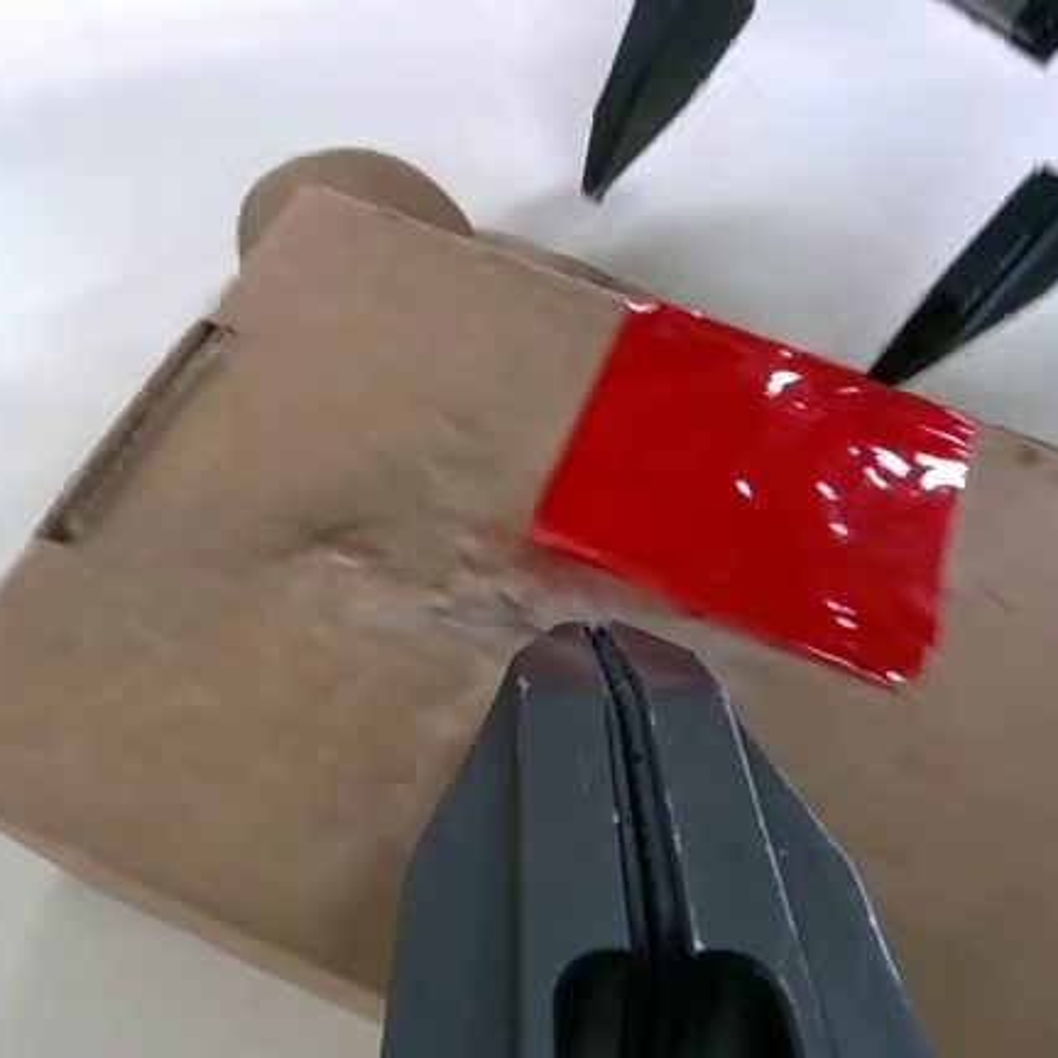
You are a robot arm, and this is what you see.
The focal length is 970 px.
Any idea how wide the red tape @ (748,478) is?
About 4.6 cm.
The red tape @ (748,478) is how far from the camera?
About 11.5 cm.
